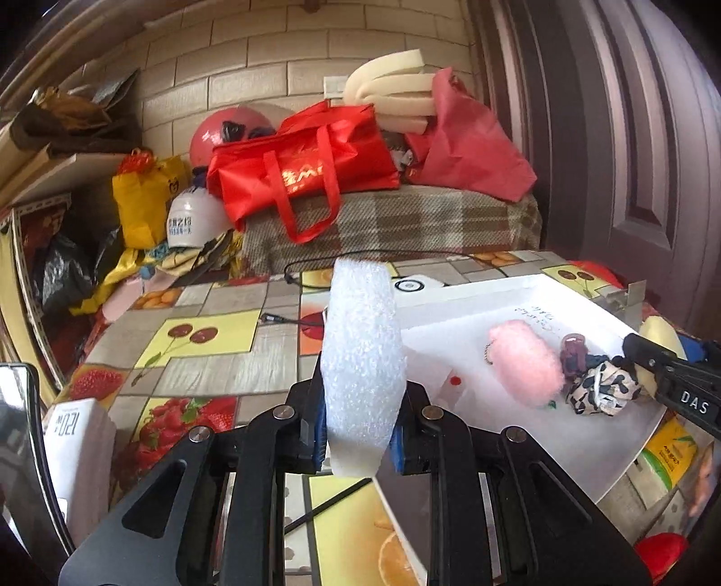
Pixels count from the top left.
Compared to the surface at (357, 215), how much farther from the lens is the surface at (468, 89)? Answer: 18.2 cm
What's the camera's distance to the surface at (341, 226)? Answer: 57.2 cm
Tell me how far into the scene the surface at (229, 245) sits, measured from the camera. Answer: 61.8 cm
Can you see whether the surface at (445, 436) or the surface at (471, 171) is farther from the camera? Answer: the surface at (471, 171)
Give me the direct distance from the surface at (468, 89) to the surface at (445, 436). Answer: 111.6 cm
What's the distance from my viewpoint to the surface at (389, 85)? Answer: 52.2 cm
Give me the direct distance from the surface at (471, 171) to the surface at (357, 215). Answer: 27.8 cm
